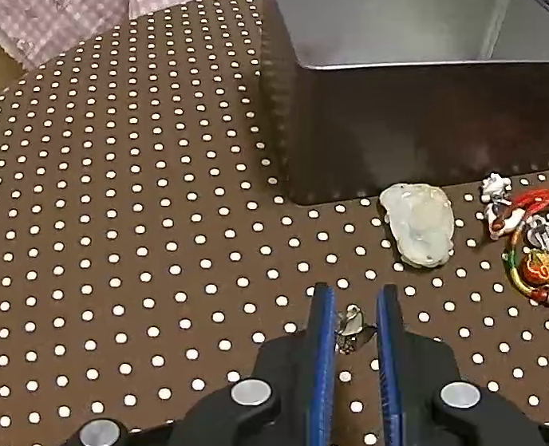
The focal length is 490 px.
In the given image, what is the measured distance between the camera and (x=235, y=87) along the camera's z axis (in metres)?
0.260

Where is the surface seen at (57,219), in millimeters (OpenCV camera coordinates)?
(-94, 0, 198)

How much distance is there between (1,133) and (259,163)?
14.2 centimetres

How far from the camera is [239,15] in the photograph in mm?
314

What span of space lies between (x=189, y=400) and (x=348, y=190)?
10.8 centimetres

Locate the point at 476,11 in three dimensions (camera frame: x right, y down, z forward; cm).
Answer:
(11.2, -12.0, 24.4)

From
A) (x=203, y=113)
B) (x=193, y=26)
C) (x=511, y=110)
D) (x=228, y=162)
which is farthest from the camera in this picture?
(x=193, y=26)

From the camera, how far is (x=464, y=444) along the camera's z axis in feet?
0.227

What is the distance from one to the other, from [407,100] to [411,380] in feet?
0.382

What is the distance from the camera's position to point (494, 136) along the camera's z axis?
0.196 metres

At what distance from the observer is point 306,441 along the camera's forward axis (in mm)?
75

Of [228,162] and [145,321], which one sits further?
[228,162]

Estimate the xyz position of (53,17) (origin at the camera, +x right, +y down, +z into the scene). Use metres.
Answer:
(-0.465, -0.396, 0.869)

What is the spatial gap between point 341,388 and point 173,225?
0.302 feet

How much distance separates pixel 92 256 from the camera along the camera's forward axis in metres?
0.187

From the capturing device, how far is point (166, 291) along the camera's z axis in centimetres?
17.8

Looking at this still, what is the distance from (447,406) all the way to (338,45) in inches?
8.59

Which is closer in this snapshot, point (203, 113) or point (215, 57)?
point (203, 113)

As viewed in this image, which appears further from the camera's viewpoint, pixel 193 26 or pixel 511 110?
pixel 193 26

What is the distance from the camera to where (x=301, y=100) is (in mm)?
168

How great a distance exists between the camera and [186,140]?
232 millimetres

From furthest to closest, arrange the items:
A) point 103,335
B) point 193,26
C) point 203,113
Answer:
point 193,26, point 203,113, point 103,335

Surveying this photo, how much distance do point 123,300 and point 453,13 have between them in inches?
8.76
